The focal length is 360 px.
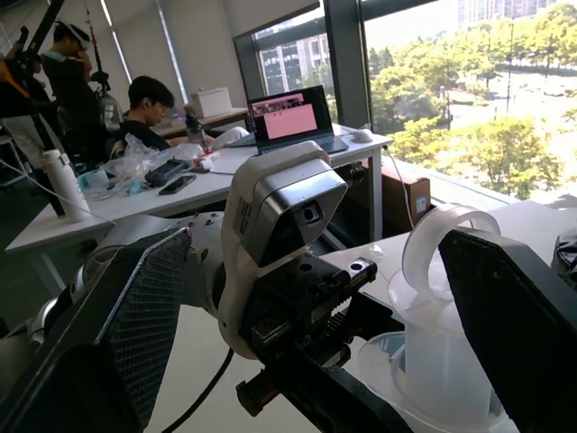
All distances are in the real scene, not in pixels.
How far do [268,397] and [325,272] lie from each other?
5.9 cm

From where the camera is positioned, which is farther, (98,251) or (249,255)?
(98,251)

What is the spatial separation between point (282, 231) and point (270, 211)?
1.2 centimetres

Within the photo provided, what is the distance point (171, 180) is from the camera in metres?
1.237

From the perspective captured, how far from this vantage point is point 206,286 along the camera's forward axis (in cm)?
19.7

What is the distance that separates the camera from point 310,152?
5.60 inches

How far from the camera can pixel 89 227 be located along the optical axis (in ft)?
3.406

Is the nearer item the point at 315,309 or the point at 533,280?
the point at 533,280

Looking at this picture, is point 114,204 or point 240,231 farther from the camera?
point 114,204

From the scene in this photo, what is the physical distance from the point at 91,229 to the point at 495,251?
1.140 metres

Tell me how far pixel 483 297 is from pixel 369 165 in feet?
3.142

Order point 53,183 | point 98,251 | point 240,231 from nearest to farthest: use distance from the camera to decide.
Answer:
point 240,231
point 98,251
point 53,183

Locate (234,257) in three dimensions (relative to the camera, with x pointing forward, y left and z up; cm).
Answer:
(15.9, 2.1, -1.9)

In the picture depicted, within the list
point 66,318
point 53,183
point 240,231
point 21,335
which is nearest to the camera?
point 66,318

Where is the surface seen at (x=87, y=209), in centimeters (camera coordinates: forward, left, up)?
(113.8, 62.7, 1.8)

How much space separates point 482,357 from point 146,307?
7.6 cm

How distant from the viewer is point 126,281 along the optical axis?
0.068 metres

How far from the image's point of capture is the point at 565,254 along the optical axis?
36.5 centimetres

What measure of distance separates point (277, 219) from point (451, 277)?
0.060 m

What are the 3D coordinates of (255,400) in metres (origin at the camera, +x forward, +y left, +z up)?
(0.149, 0.011, -0.078)

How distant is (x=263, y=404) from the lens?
15.0 centimetres

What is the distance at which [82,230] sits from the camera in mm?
1039

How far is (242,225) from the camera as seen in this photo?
0.145 meters
